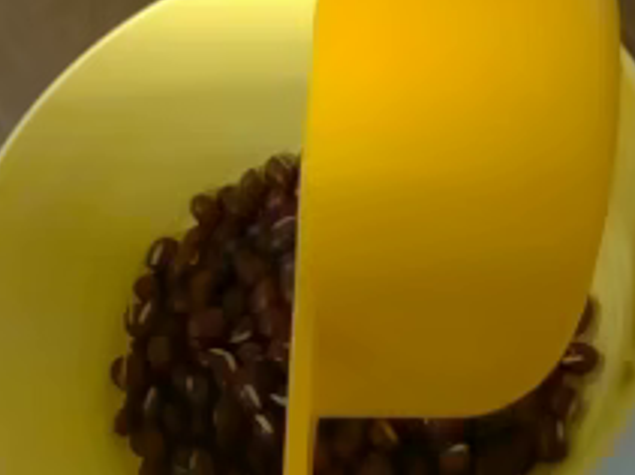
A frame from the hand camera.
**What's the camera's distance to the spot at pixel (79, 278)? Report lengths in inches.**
7.4 inches or so.

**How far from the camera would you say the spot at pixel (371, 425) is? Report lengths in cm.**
16.9 centimetres or so.

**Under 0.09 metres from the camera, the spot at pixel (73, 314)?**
no

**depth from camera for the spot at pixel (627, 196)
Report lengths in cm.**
It's 15.0 centimetres away.

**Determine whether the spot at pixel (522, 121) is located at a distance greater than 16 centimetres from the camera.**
no

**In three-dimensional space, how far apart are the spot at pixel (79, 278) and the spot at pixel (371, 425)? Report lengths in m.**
It's about 0.063 metres.

